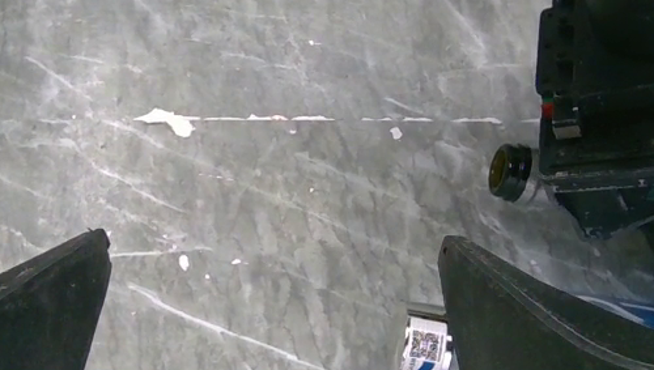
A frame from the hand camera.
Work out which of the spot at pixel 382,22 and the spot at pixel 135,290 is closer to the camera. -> the spot at pixel 135,290
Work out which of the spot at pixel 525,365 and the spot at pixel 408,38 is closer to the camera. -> the spot at pixel 525,365
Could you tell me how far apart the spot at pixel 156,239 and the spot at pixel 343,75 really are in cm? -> 15 cm
